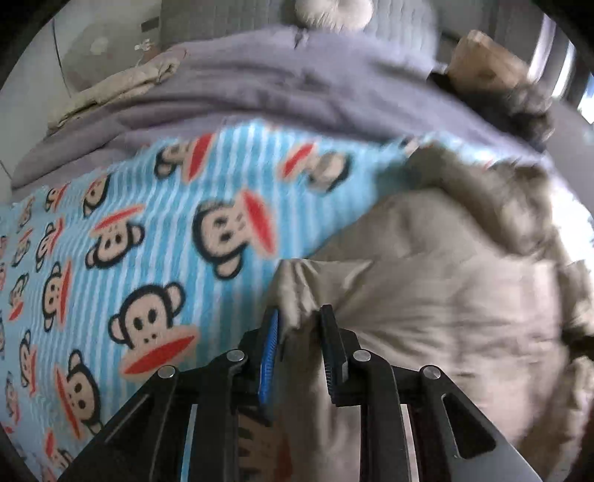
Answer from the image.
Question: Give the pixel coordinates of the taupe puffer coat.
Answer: column 438, row 296

